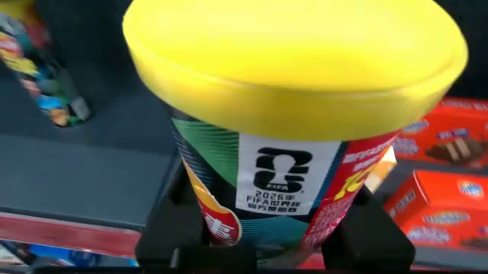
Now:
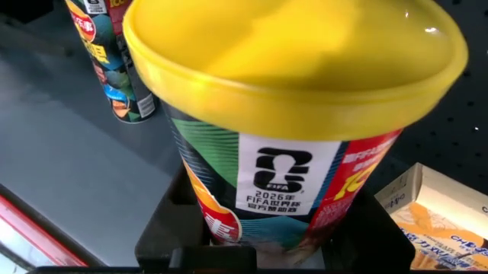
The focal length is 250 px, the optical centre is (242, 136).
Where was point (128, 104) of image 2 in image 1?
[66, 109]
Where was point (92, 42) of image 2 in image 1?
[16, 57]
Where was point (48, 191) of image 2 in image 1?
[16, 188]
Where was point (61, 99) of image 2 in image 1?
out of view
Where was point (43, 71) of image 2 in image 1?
out of view
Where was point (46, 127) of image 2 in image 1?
out of view
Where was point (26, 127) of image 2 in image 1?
out of view
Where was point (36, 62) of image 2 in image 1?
out of view
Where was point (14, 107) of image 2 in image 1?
out of view
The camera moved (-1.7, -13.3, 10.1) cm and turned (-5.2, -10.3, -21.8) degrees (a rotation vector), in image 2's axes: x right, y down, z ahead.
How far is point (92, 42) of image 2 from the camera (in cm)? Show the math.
Same point in image 1: (16, 57)
Lens distortion: small
Corrected for the turn = (16, 57) rotated by (5.2, 10.3, 21.8) degrees = (122, -23)
Disparity in y = -23 - 42 = -65 px
Pixels from centre = -23 - 136 = -159 px
Depth = (focal length * move down - pixels from centre * move ahead) / disparity = (250 * (-13.3) - (-159) * 10.1) / (-65) = (-3325 - (-1605.9)) / (-65) = -1719.1 / (-65) = 26.4 cm
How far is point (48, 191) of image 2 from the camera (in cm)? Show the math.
Same point in image 1: (16, 188)
Lens distortion: small
Corrected for the turn = (16, 188) rotated by (5.2, 10.3, 21.8) degrees = (88, 92)
Disparity in y = 92 - 191 = -99 px
Pixels from centre = 92 - 136 = -44 px
Depth = (focal length * move down - pixels from centre * move ahead) / disparity = (250 * (-13.3) - (-44) * 10.1) / (-99) = (-3325 - (-444.4)) / (-99) = -2880.6 / (-99) = 29.1 cm
